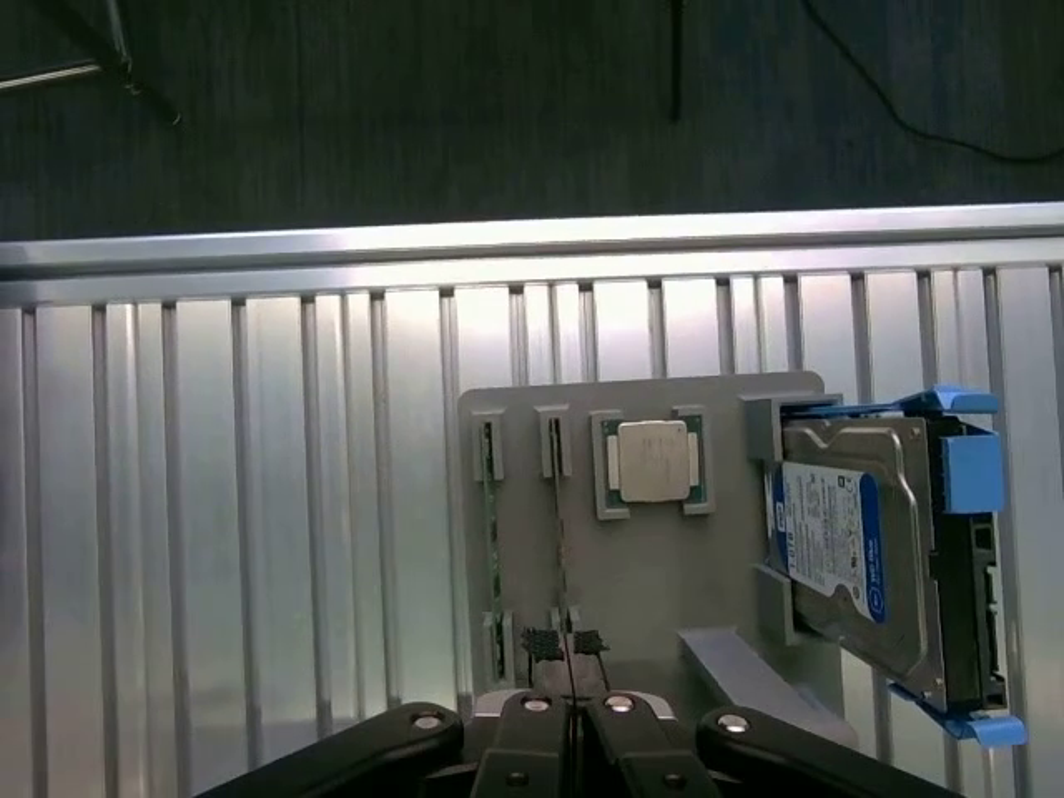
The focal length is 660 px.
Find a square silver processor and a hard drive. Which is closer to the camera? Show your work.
Square silver processor: pixel (652, 472), depth: about 35.3 cm
Hard drive: pixel (885, 569), depth: about 24.8 cm
Compare the depths: 24.8 < 35.3
Answer: hard drive
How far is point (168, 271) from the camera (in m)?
0.377
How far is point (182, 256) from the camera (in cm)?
37.2
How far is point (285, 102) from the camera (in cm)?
123.1
